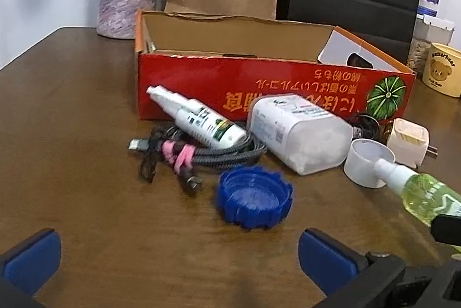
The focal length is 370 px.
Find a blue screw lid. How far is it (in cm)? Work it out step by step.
Pixel: (254, 198)
Endpoints: (216, 188), (291, 207)
Size in the image = sqrt((291 - 216)^2 + (207 - 188)^2) = 77 px
Physical size ≈ 5.4 cm
Distance from the camera = focal length * physical size / size in the image = 370 * 5.4 / 77 = 25.9 cm
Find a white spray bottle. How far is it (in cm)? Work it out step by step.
Pixel: (198, 116)
Endpoints: (187, 133), (205, 105)
Size in the image = sqrt((205 - 187)^2 + (133 - 105)^2) = 33 px
Physical size ≈ 2.9 cm
Distance from the camera = focal length * physical size / size in the image = 370 * 2.9 / 33 = 32.5 cm
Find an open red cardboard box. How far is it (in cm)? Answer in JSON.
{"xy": [263, 91], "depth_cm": 37.4}
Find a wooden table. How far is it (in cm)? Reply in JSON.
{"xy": [33, 156], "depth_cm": 30.9}
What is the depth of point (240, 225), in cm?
25.3
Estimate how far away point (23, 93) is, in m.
0.42
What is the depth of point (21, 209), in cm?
25.0
